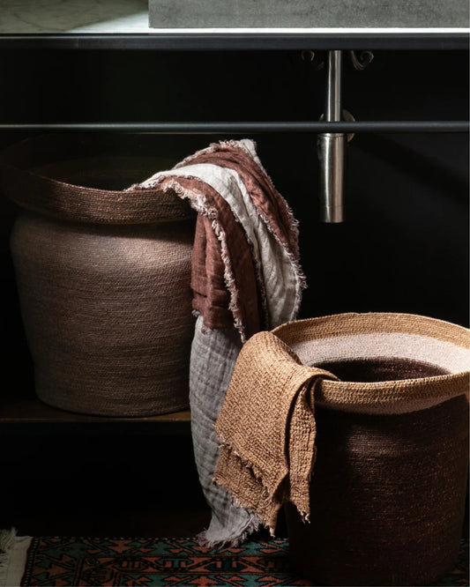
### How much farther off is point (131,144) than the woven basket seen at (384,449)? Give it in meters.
0.43 m.

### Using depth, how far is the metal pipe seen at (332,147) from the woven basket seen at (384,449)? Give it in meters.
0.50 m.

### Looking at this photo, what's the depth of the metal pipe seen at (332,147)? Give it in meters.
2.22 m.

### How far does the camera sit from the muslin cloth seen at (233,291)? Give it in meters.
2.11 m.

